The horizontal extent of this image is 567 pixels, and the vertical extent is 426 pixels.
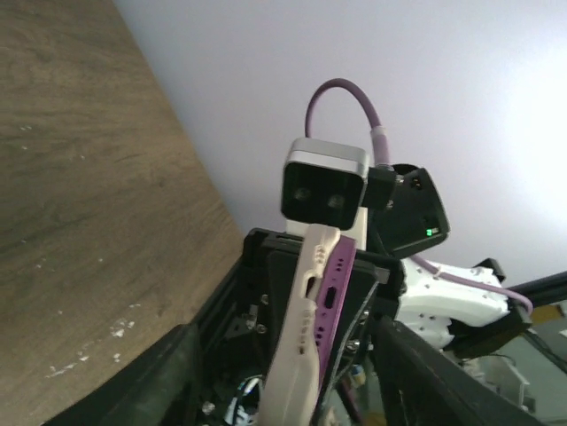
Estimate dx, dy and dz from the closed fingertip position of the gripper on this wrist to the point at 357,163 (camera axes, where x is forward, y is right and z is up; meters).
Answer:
(0.077, 0.034, 0.061)

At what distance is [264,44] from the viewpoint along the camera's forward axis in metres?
0.673

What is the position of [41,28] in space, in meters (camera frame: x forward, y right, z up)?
(0.459, -0.329, 0.250)

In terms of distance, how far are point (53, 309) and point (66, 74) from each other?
0.320 metres

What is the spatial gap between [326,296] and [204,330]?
458mm

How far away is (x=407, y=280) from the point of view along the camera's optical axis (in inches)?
14.04

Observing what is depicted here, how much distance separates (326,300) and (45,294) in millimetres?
336

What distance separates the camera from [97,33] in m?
0.566

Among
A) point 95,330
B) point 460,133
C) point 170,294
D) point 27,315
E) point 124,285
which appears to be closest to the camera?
point 27,315

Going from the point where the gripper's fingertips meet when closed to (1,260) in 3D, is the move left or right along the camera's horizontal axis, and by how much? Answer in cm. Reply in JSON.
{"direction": "left", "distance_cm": 25.8}

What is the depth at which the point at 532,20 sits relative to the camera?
1.888 ft

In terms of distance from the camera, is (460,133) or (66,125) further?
(460,133)

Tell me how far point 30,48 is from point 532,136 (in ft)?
2.622

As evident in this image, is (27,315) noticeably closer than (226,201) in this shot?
Yes

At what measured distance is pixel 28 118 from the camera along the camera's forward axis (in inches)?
15.33

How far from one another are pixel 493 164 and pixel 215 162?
56.2 centimetres

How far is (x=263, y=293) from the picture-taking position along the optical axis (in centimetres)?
21.9

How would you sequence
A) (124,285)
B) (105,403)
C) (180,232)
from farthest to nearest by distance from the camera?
1. (180,232)
2. (124,285)
3. (105,403)

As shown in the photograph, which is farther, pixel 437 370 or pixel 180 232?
pixel 180 232

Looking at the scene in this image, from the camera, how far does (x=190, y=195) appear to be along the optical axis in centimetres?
62.9

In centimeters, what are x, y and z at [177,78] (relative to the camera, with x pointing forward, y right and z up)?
(72.3, -22.9, 28.7)

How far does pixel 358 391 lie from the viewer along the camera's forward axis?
1000 millimetres

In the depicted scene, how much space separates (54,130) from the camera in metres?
0.415

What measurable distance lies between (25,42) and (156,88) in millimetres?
253

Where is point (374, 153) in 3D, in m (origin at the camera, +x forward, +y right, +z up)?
(0.205, 0.052, 0.037)

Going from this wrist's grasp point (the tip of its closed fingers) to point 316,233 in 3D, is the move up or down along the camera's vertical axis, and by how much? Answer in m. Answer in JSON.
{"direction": "up", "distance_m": 0.029}

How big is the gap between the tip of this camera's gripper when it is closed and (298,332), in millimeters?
4
